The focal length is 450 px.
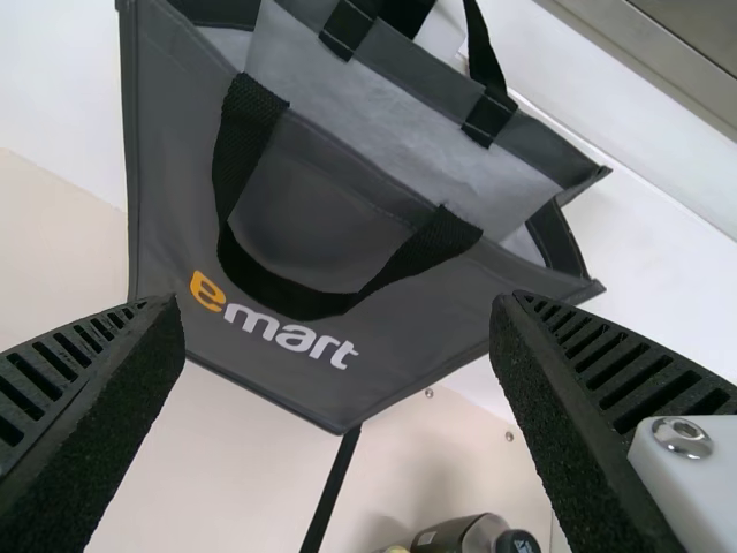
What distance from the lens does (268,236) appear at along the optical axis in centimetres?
29.0

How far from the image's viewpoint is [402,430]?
1.961ft

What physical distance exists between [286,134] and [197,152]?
0.076m

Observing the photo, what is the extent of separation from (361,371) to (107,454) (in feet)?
1.099

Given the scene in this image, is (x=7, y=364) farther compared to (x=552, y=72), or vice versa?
(x=552, y=72)

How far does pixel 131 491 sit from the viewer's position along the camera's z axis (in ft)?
1.451

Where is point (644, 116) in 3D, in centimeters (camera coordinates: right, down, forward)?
(29.0, -16.8, 47.3)

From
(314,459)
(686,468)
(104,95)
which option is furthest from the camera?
(314,459)

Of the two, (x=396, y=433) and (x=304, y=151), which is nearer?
(x=304, y=151)

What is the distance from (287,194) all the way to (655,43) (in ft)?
1.304

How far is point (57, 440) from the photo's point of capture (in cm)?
6.6

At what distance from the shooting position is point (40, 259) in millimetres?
517

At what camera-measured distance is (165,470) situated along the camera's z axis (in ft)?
1.519

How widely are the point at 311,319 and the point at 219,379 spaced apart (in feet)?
0.880

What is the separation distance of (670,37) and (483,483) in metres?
0.551

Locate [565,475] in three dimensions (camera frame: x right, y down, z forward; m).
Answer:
(0.032, 0.033, 0.074)

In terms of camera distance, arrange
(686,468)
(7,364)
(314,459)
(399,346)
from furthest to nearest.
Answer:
(314,459) > (399,346) > (7,364) > (686,468)

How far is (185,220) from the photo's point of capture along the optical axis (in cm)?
32.0

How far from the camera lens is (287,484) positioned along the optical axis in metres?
0.505

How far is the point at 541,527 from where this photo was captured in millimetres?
610

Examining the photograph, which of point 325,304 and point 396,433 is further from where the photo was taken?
point 396,433

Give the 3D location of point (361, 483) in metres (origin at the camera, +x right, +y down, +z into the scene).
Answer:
(-0.010, 0.248, 0.540)

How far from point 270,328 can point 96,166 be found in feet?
1.110
